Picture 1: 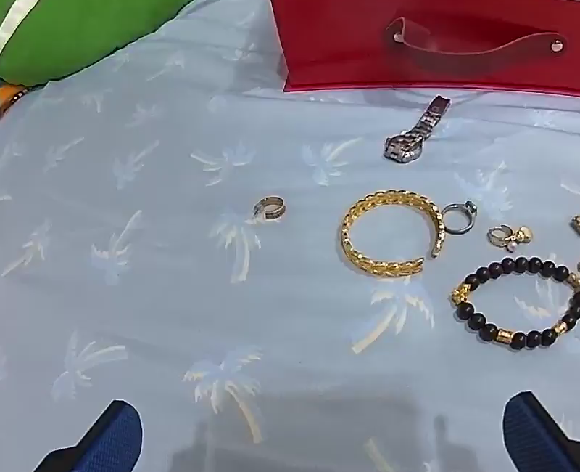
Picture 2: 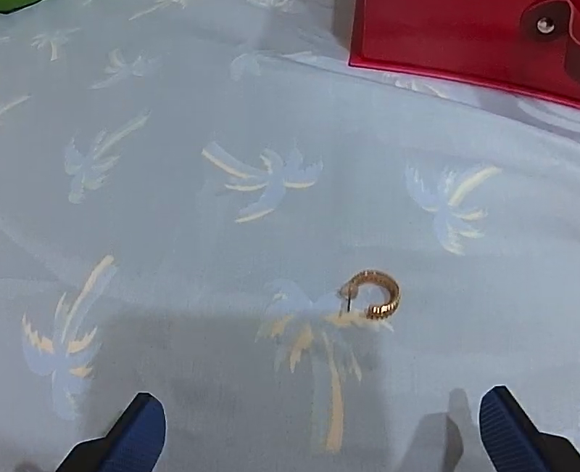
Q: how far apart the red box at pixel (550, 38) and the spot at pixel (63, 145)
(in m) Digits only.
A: 0.255
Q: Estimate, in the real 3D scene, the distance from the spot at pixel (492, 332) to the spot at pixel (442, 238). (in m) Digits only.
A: 0.041
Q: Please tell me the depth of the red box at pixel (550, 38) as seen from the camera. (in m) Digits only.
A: 0.190
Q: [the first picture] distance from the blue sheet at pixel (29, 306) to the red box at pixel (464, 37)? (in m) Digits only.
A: 0.372
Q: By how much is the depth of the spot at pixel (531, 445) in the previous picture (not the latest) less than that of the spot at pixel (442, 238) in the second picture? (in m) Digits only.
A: 0.075
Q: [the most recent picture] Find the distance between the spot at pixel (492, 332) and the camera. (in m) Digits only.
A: 0.137
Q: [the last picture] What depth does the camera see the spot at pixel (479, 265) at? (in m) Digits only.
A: 0.153
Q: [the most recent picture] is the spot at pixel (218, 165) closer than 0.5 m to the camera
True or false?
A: true
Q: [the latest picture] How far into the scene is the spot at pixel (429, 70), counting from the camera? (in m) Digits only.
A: 0.228
